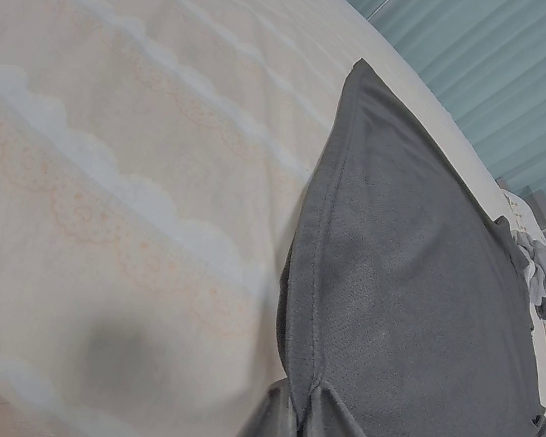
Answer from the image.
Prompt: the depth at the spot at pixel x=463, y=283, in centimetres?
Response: About 21.9 centimetres

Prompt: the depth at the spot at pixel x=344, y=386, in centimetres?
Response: About 10.2 centimetres

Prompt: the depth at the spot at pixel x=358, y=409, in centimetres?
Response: About 10.0 centimetres

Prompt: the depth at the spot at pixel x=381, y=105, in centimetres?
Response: About 30.4 centimetres

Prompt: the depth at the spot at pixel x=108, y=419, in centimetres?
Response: About 5.6 centimetres

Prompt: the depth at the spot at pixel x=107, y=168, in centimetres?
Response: About 9.2 centimetres

